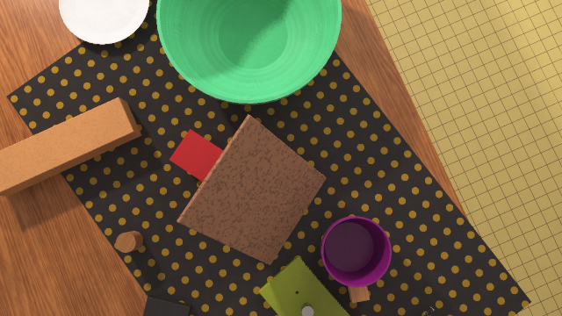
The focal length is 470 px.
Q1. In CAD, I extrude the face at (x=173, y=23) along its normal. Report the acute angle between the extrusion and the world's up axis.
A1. roughly 60 degrees

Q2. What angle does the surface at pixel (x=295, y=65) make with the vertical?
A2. roughly 51 degrees

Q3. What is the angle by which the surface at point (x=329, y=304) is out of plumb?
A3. roughly 90 degrees

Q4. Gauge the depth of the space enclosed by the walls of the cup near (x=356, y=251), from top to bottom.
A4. roughly 7 cm

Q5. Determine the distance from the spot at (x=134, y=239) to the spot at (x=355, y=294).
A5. roughly 31 cm

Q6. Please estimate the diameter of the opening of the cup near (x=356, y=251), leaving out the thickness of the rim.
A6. roughly 9 cm

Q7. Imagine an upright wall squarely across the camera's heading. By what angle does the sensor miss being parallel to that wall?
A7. roughly 85 degrees

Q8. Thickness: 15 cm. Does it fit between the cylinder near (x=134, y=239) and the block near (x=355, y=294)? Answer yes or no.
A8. yes

